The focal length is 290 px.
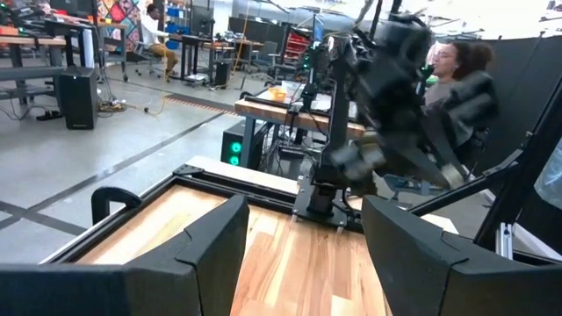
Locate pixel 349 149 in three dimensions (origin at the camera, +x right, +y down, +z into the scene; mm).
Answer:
(78, -12, 334)

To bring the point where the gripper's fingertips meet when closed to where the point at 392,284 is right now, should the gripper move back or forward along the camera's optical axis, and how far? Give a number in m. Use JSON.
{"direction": "back", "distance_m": 0.026}

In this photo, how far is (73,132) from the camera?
2985 mm

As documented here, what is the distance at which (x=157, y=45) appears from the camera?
213.41 inches

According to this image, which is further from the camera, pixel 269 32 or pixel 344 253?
pixel 269 32

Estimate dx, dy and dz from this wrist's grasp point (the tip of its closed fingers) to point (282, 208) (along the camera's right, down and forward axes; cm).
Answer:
(-1.1, 9.7, 57.4)

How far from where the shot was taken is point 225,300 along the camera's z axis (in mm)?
79

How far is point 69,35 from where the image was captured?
359.4 centimetres

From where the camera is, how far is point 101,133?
121.36 inches

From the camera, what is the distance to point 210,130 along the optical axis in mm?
3761

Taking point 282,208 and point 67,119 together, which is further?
point 67,119

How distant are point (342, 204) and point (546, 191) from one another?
8.074 feet

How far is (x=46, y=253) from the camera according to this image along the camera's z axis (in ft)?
4.89

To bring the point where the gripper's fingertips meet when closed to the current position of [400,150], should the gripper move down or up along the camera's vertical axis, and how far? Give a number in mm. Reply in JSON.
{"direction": "up", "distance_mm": 29}

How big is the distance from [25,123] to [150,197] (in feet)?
11.24

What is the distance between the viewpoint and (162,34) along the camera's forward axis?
17.268 feet

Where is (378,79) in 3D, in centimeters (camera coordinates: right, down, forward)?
(10.6, -9.0, 31.4)

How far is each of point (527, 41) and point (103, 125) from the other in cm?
480.8

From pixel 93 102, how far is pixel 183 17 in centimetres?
308.0

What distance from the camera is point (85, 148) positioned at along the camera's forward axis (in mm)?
2696

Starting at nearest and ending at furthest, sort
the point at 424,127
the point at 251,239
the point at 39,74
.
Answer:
the point at 424,127 < the point at 251,239 < the point at 39,74

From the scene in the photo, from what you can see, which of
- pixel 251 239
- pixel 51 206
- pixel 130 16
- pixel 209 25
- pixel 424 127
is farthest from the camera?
pixel 209 25

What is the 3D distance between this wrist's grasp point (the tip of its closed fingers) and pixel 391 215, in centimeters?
3.3

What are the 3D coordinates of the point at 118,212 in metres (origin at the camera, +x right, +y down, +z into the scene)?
(-0.322, 0.103, 0.555)

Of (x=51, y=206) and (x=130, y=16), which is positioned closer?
(x=51, y=206)

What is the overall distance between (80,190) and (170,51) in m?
4.37

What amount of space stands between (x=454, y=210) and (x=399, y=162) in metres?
3.04
